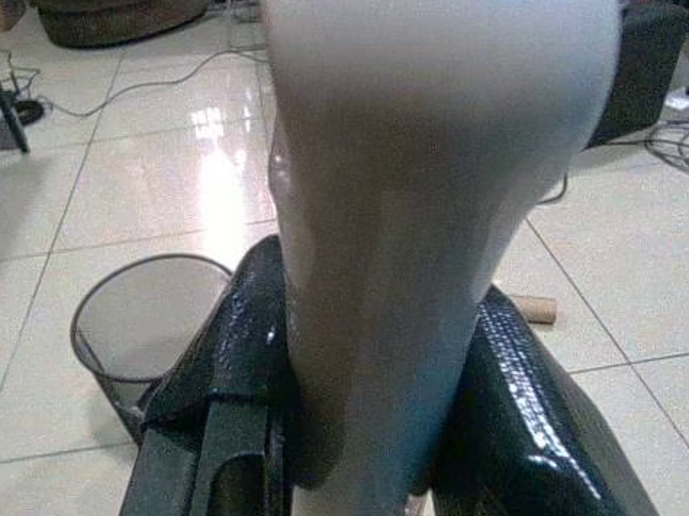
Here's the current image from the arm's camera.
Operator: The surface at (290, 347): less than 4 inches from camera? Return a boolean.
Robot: True
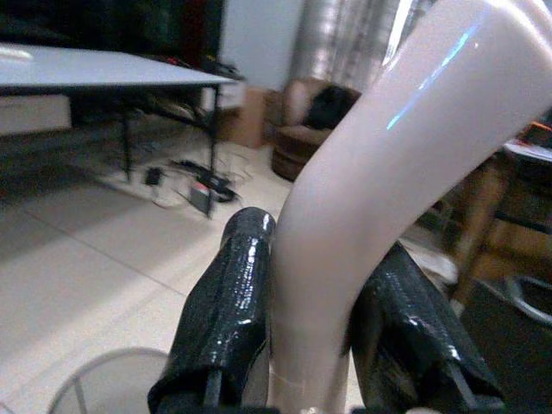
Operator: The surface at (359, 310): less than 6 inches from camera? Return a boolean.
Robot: True
